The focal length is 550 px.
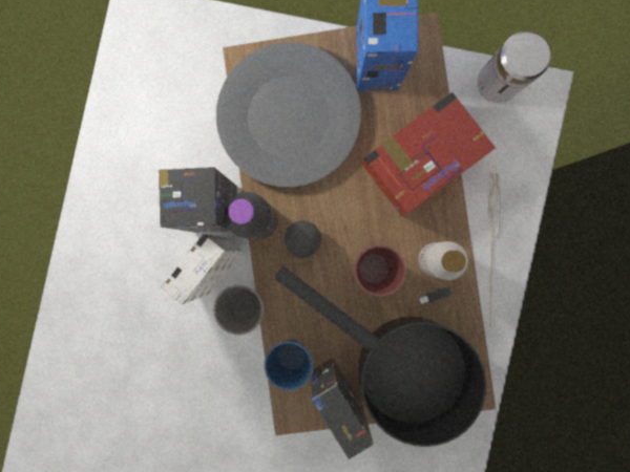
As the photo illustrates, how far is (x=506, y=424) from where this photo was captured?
1.48 m

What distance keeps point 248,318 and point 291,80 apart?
1.244 ft

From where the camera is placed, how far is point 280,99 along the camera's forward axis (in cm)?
86.9

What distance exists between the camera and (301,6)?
5.674 ft

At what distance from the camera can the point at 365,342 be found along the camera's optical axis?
76.5cm

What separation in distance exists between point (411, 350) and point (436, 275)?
14.5cm

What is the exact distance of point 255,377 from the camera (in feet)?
2.83

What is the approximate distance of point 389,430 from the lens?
2.544 feet

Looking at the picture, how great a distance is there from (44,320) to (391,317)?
551 millimetres

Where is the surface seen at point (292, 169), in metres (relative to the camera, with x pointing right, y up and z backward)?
(-0.035, 0.103, -0.859)

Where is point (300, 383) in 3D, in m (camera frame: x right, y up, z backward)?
(-0.020, -0.209, -0.782)

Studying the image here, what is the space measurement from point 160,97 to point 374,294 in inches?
18.09

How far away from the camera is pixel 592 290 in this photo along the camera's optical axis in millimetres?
1203

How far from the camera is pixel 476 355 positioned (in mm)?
766

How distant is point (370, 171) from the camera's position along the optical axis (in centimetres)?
84.5

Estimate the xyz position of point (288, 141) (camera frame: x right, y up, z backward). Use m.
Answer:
(-0.042, 0.149, -0.867)

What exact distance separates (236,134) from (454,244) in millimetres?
367

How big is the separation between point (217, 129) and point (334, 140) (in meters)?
0.18
